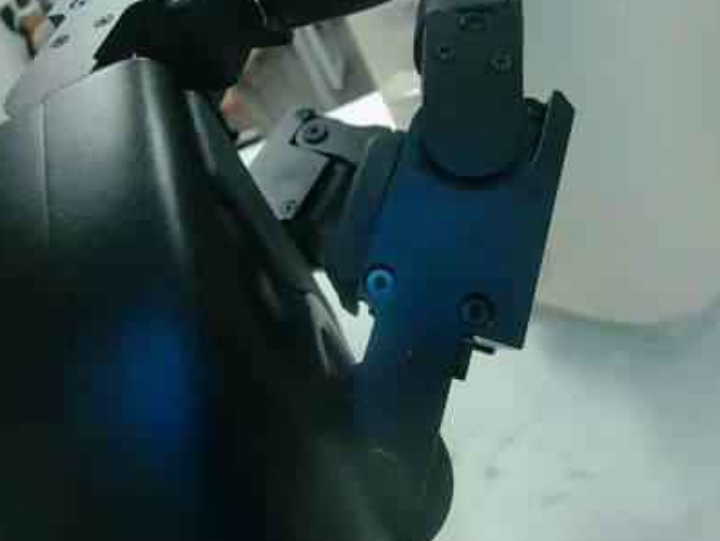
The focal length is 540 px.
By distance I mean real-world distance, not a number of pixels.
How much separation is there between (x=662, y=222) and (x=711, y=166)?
0.090ft

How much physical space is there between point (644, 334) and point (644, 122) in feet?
0.315

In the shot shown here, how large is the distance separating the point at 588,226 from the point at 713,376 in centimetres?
7.2

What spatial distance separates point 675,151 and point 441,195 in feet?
0.521

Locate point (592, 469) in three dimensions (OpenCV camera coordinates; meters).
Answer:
(0.082, 0.069, 0.200)

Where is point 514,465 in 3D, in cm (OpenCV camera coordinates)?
(5.8, 7.3, 21.4)

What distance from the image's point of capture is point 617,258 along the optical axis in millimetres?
197

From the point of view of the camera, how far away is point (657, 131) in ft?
0.570

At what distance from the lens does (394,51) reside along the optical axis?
0.203 metres

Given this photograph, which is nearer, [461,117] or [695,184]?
[461,117]

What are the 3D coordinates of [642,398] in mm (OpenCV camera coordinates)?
(106, 47, 209)

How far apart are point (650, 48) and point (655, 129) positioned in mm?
27

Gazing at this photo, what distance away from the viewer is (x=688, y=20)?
0.540 feet

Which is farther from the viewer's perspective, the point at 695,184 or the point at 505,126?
the point at 695,184

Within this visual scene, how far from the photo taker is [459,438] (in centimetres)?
23.3

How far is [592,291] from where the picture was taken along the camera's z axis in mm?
212

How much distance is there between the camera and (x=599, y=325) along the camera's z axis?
241mm

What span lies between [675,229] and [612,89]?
0.195 ft

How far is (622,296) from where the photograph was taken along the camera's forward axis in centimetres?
20.7

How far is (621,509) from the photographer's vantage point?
18.6cm
